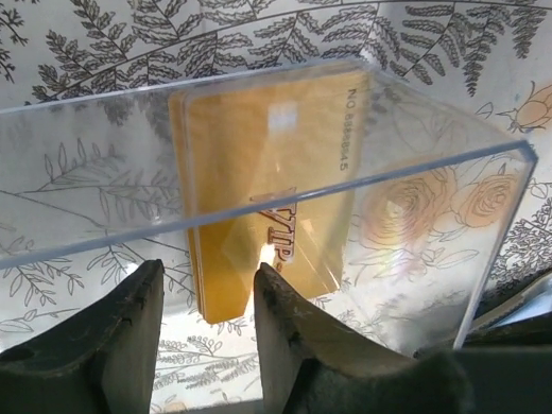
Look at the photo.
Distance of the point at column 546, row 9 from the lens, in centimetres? ~15.5 cm
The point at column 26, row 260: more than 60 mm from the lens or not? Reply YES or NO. YES
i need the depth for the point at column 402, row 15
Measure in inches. ~5.4 in
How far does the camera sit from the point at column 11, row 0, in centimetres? ~9.8 cm
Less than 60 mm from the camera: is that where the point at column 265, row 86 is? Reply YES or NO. NO
